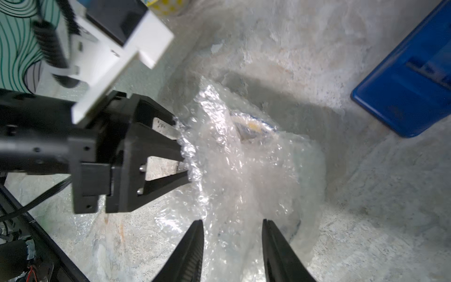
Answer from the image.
Next target the bubble wrap at (226, 134): what gripper-frame move gets the fingertips there? Round it. Answer in a sentence.
Expressed in the hand's own frame, the displacement to the bubble wrap at (226, 134) is 0.00 m left, 0.03 m up and 0.06 m forward.
